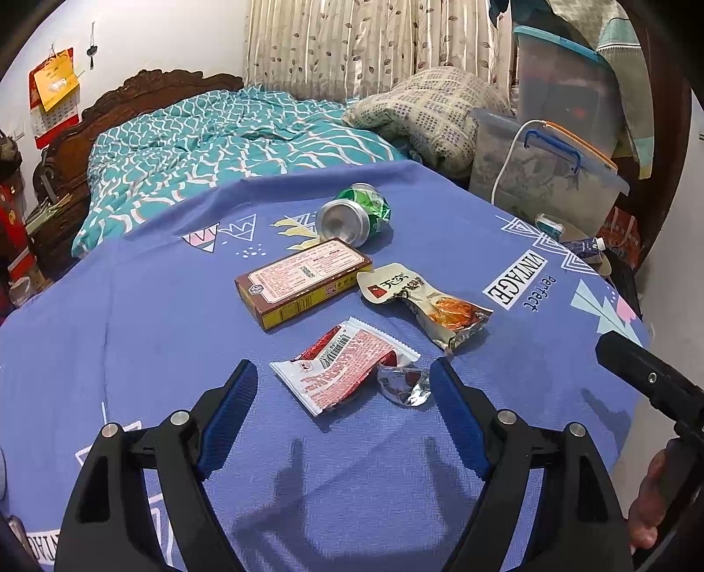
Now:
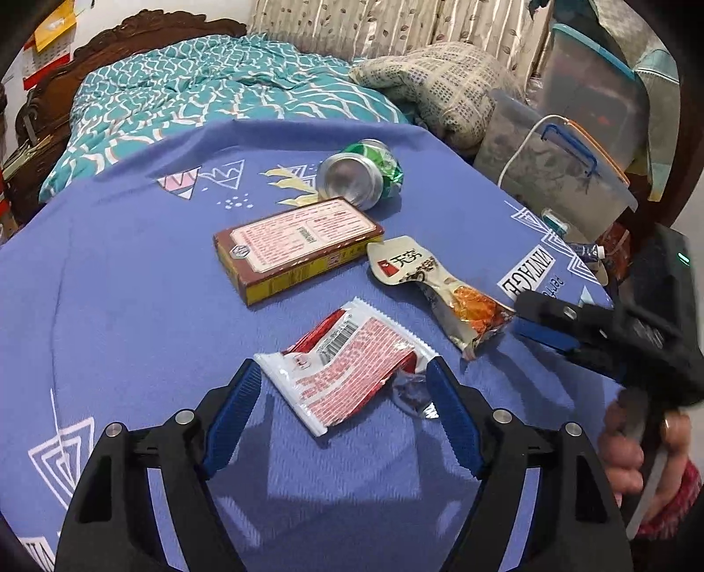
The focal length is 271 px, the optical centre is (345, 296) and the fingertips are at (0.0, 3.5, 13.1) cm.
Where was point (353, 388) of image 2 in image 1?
[345, 382]
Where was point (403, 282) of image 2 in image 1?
[390, 301]
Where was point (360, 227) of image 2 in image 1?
[350, 261]
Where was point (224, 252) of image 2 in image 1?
[244, 291]
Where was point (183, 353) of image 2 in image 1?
[215, 368]
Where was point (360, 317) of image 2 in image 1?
[352, 330]
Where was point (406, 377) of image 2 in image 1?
[386, 370]
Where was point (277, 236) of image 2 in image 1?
[284, 275]
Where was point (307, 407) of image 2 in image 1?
[309, 397]
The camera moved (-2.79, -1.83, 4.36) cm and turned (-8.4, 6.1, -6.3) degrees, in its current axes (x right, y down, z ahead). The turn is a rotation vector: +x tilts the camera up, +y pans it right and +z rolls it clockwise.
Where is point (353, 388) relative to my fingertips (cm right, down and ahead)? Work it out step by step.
Same point in image 1: (345, 382)
Lens distortion: small
Corrected for the turn = (345, 382) rotated by (8.4, -6.1, 6.3) degrees = (309, 338)
Disparity in y = 338 − 388 = -50 px
Pixels from centre = 338 − 296 = 42 px
Depth = (focal length × move down − pixels from centre × move ahead) / disparity = (271 × (-1.83) − 42 × 4.36) / (-50) = (-495.93 − 183.12) / (-50) = -679.05 / (-50) = 13.6 cm
Right of the camera ≈ 0.4 cm
Down from the camera ≈ 4.8 cm
Offset = (right, down, depth) − fingertips = (0.4, 4.8, 13.6) − (0.0, 3.5, 13.1) = (0.4, 1.3, 0.5) cm
Would the fingertips close on that exact spot? maybe
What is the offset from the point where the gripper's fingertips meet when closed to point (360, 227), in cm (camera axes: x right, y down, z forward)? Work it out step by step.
Same point in image 1: (350, 261)
Lens distortion: small
Corrected for the turn = (350, 261) rotated by (8.4, -6.1, 6.3) degrees = (327, 219)
Disparity in x = 327 − 360 = -33 px
Pixels from centre = 327 − 345 = -18 px
Depth = (focal length × move right − pixels from centre × move ahead) / disparity = (271 × (-2.79) − (-18) × 4.36) / (-33) = (-756.09 − (-78.48)) / (-33) = -677.61 / (-33) = 20.5 cm
Right of the camera = (x − centre x) × depth / focal length = (360 − 345) × 20.5 / 271 = 1.1 cm
Down from the camera = (y − centre y) × depth / focal length = (227 − 296) × 20.5 / 271 = -5.2 cm
Offset = (right, down, depth) − fingertips = (1.1, -5.2, 20.5) − (0.0, 3.5, 13.1) = (1.1, -8.7, 7.4) cm
Would the fingertips close on that exact spot? no
